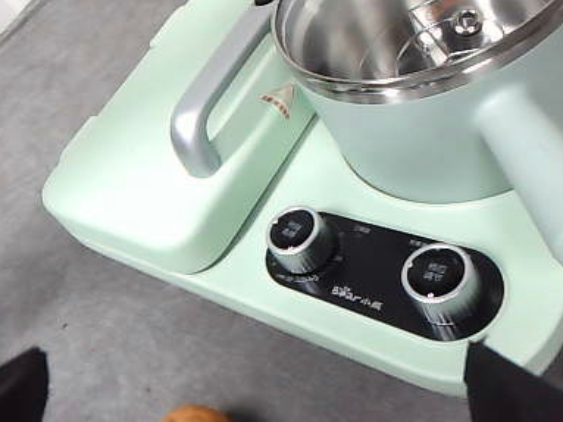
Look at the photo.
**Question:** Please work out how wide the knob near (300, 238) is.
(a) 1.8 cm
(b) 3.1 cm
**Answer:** b

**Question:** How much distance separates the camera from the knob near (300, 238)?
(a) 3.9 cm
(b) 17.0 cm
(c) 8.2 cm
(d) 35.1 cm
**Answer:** d

